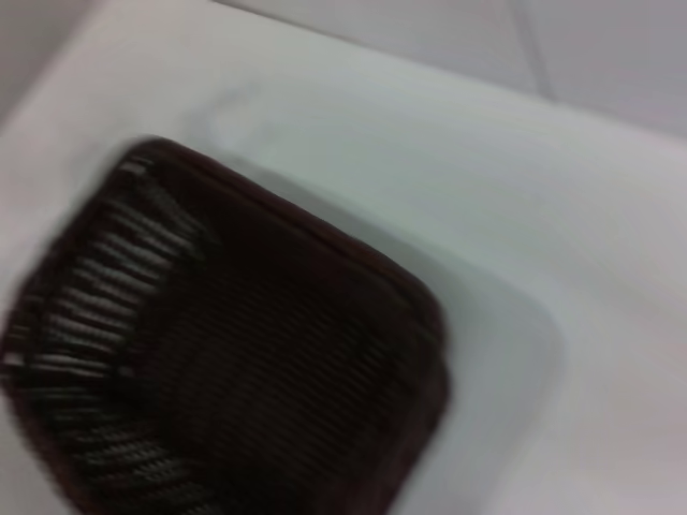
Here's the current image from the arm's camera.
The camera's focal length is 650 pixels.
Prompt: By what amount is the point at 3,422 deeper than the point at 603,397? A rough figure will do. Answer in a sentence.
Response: The depth gap between the point at 603,397 and the farther point at 3,422 is 15 cm.

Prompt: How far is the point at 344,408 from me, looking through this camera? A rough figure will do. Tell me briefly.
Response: The point at 344,408 sits 42 cm from the camera.

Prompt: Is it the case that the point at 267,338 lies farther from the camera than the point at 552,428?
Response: Yes

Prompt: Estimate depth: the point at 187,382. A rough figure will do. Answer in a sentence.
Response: The camera is separated from the point at 187,382 by 48 cm.

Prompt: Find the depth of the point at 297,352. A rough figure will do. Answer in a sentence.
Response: Along the camera's viewing axis, the point at 297,352 is 45 cm out.

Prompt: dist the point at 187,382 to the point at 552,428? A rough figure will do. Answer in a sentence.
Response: Going straight from the point at 187,382 to the point at 552,428 covers 26 cm.

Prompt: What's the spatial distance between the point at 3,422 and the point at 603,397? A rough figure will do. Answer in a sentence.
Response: The segment joining the point at 3,422 and the point at 603,397 has a length of 45 cm.

